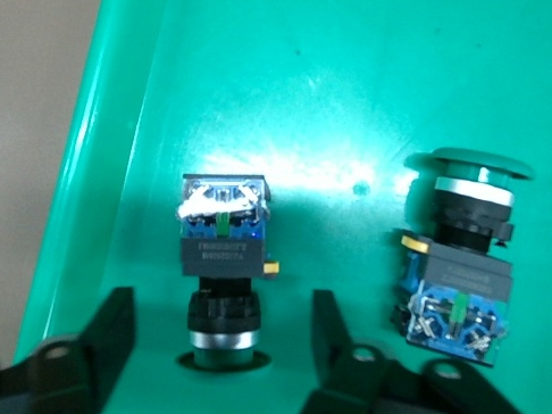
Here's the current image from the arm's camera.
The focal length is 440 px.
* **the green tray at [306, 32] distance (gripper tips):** 12.8 cm
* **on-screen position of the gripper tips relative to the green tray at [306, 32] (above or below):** below
